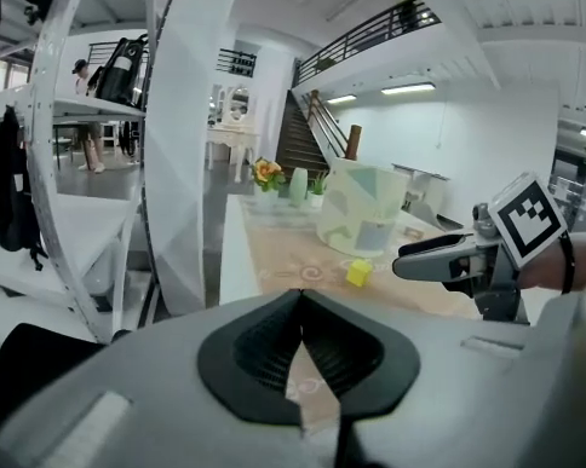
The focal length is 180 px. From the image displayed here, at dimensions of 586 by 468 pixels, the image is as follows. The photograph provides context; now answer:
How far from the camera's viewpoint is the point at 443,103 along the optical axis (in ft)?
6.909

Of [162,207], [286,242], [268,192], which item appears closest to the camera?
[286,242]

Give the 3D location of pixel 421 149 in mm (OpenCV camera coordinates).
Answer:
(2408, -1496, 2695)

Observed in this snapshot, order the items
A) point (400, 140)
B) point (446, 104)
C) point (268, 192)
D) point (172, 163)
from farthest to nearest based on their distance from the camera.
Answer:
point (400, 140) → point (446, 104) → point (172, 163) → point (268, 192)

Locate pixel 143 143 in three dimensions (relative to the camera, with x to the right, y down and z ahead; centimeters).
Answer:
(-60.2, -33.5, 55.0)

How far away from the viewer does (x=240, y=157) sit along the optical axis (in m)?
2.477

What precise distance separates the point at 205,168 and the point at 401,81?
167.14 inches

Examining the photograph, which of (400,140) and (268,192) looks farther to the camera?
(400,140)

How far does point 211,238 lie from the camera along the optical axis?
1306mm

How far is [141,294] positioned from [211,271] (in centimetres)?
42.9

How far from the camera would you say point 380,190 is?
308 mm

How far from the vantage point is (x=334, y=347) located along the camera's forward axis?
0.084m

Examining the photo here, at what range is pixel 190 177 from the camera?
635mm

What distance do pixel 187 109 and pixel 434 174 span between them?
3.364 m

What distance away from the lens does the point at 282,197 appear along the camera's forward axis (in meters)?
0.656

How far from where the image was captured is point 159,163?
1.851 ft

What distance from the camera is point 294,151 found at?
356.2 centimetres

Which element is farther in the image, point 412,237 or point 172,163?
point 172,163

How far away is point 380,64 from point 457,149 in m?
1.952

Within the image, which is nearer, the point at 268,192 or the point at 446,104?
the point at 268,192

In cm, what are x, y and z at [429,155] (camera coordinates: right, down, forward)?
(246.9, -133.7, 260.0)

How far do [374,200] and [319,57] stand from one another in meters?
5.827

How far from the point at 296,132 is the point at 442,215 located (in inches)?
140.44
